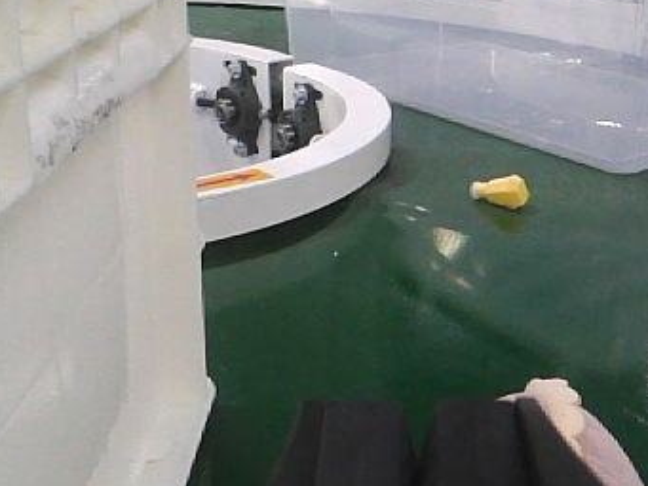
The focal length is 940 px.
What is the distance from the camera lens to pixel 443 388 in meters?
0.484

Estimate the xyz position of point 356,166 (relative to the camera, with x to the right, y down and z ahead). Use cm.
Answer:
(2.6, -6.1, 74.9)

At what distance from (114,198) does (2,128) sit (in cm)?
12.1

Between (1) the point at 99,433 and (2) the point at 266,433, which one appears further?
(2) the point at 266,433

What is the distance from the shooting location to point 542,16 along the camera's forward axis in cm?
82.0

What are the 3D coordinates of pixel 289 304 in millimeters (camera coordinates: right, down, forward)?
(-20, 37, 573)

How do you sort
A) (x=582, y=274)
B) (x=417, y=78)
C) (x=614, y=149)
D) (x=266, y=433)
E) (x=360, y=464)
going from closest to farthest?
(x=360, y=464) < (x=266, y=433) < (x=582, y=274) < (x=614, y=149) < (x=417, y=78)

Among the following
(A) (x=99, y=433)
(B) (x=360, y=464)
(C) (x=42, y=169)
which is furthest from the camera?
(A) (x=99, y=433)

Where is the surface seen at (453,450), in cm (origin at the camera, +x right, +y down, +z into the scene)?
(1.4, 2.3, 10.5)

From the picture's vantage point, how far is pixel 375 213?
71.4 cm

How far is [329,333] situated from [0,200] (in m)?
0.327

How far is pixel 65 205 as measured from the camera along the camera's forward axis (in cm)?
28.8

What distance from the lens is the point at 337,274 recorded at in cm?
61.5

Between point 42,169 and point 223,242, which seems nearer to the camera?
point 42,169

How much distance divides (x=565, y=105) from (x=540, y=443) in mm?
768

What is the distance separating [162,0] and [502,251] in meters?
0.365

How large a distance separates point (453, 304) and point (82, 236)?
304 mm

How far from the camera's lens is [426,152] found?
85.0cm

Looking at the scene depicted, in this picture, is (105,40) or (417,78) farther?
(417,78)

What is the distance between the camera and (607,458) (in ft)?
1.060

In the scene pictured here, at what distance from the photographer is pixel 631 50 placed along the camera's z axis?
29.52 inches

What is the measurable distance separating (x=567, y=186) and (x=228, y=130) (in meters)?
0.473

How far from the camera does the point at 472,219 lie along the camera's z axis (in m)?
0.701
